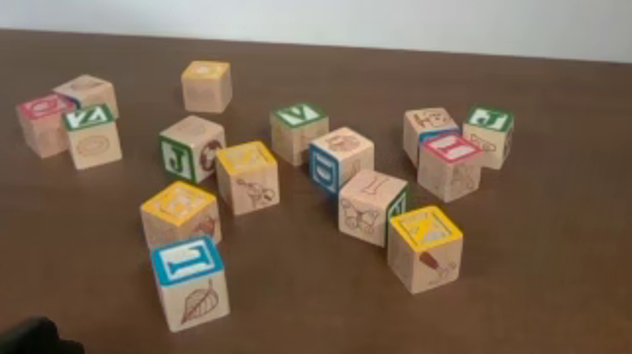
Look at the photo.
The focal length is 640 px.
> Looking at this photo, what's the depth of the spot at pixel (231,343)? In cm, please.
32.0
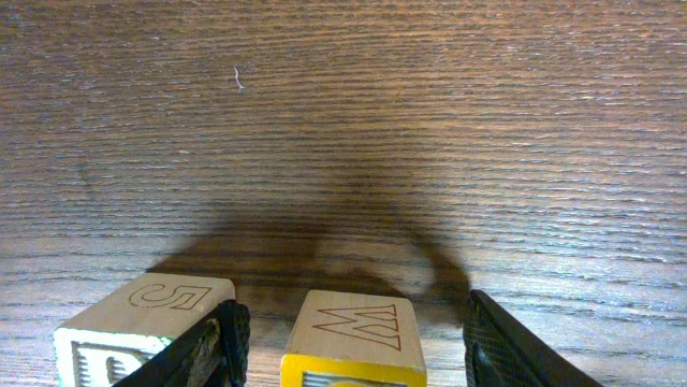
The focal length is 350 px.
> Looking at this photo, what's the depth of the spot at pixel (142,240)? In cm, please.
10.6
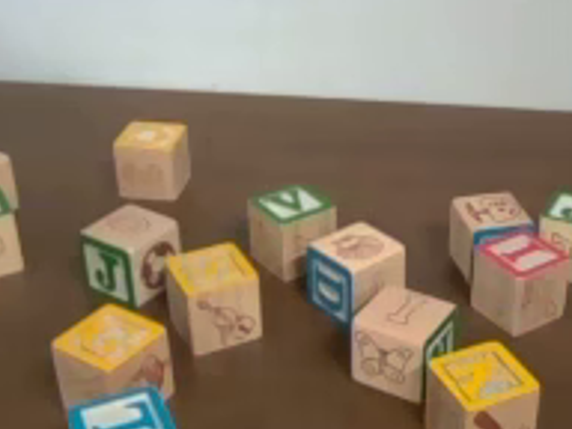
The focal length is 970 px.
> Looking at this photo, what's the depth of the spot at pixel (302,347)? In cm, please.
40.2
